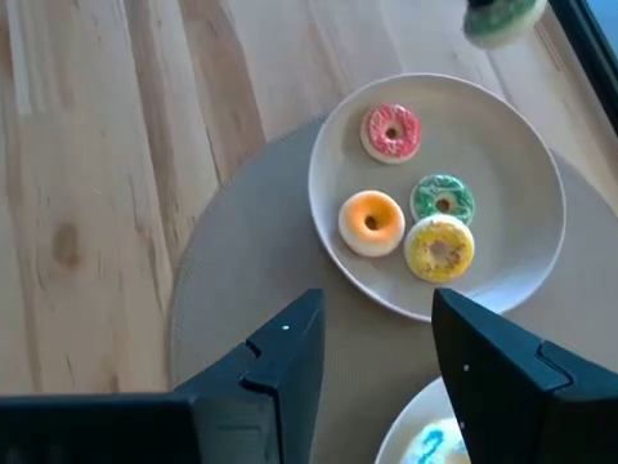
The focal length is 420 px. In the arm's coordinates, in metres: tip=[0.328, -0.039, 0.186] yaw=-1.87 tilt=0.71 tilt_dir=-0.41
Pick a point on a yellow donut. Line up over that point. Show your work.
Yellow donut: pixel (440, 249)
Going straight down, the gripper lands at: (329, 355)
Error right in the picture: about 0.073 m
Error up in the picture: about 0.070 m
Picture right, in the arm's axes = (cos(yaw), sin(yaw)) = (cos(-1.87), sin(-1.87)) = (-0.295, -0.956)
Picture up, in the arm's axes = (-sin(yaw), cos(yaw)) = (0.956, -0.295)
Move = error right * picture right + error up * picture up = 0.073 * (-0.295, -0.956) + 0.070 * (0.956, -0.295) = (0.045, -0.090) m
Target = tip + move = (0.328, -0.039) + (0.045, -0.090) = (0.373, -0.129) m
Length of the move = sqrt(0.045^2 + (-0.090)^2) = 0.101 m
Lined up before the move (within 0.02 m)? 0.101 >= 0.02, so no
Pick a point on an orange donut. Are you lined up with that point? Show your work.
Orange donut: pixel (374, 223)
Going straight down, the gripper lands at: (329, 355)
Error right in the picture: about 0.028 m
Error up in the picture: about 0.091 m
Picture right, in the arm's axes = (cos(yaw), sin(yaw)) = (cos(-1.87), sin(-1.87)) = (-0.295, -0.956)
Picture up, in the arm's axes = (-sin(yaw), cos(yaw)) = (0.956, -0.295)
Move = error right * picture right + error up * picture up = 0.028 * (-0.295, -0.956) + 0.091 * (0.956, -0.295) = (0.079, -0.054) m
Target = tip + move = (0.328, -0.039) + (0.079, -0.054) = (0.407, -0.093) m
Length of the move = sqrt(0.079^2 + (-0.054)^2) = 0.096 m
Lined up (within 0.02 m)? 0.096 >= 0.02, so no
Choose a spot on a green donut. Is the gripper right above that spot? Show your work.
Green donut: pixel (442, 199)
Going straight down, the gripper lands at: (329, 355)
Error right in the picture: about 0.080 m
Error up in the picture: about 0.113 m
Picture right, in the arm's axes = (cos(yaw), sin(yaw)) = (cos(-1.87), sin(-1.87)) = (-0.295, -0.956)
Picture up, in the arm's axes = (-sin(yaw), cos(yaw)) = (0.956, -0.295)
Move = error right * picture right + error up * picture up = 0.080 * (-0.295, -0.956) + 0.113 * (0.956, -0.295) = (0.084, -0.110) m
Target = tip + move = (0.328, -0.039) + (0.084, -0.110) = (0.412, -0.149) m
Length of the move = sqrt(0.084^2 + (-0.110)^2) = 0.138 m
Lined up (within 0.02 m)? 0.138 >= 0.02, so no
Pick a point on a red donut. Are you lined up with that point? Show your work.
Red donut: pixel (390, 133)
Going straight down, the gripper lands at: (329, 355)
Error right in the picture: about 0.044 m
Error up in the picture: about 0.167 m
Picture right, in the arm's axes = (cos(yaw), sin(yaw)) = (cos(-1.87), sin(-1.87)) = (-0.295, -0.956)
Picture up, in the arm's axes = (-sin(yaw), cos(yaw)) = (0.956, -0.295)
Move = error right * picture right + error up * picture up = 0.044 * (-0.295, -0.956) + 0.167 * (0.956, -0.295) = (0.147, -0.091) m
Target = tip + move = (0.328, -0.039) + (0.147, -0.091) = (0.475, -0.130) m
Length of the move = sqrt(0.147^2 + (-0.091)^2) = 0.173 m
Lined up (within 0.02 m)? 0.173 >= 0.02, so no
